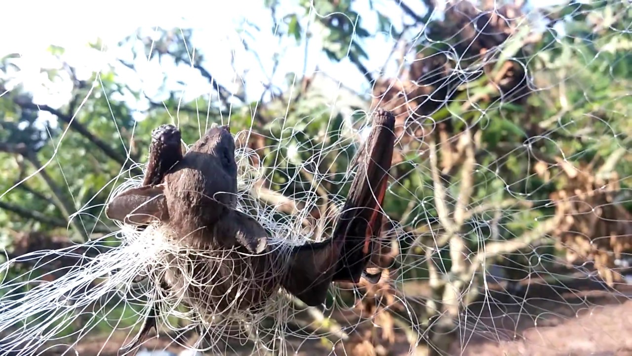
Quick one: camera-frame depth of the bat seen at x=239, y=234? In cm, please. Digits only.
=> 22.5
